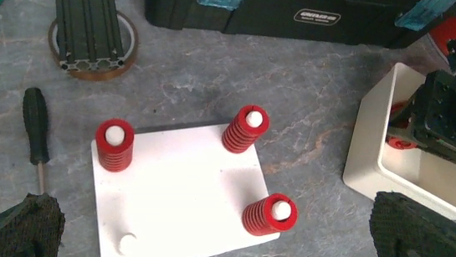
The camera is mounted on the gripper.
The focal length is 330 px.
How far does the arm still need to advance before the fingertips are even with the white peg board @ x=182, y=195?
16.9 centimetres

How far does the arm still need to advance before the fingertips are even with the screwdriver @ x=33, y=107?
19.5 centimetres

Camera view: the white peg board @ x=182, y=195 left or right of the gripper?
Left

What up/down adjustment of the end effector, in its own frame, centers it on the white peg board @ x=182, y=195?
Down by 12.2 centimetres

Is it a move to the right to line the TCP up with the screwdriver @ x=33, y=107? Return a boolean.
False

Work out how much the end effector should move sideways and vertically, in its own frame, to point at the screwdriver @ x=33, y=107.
Left by 18.4 centimetres / down by 4.6 centimetres

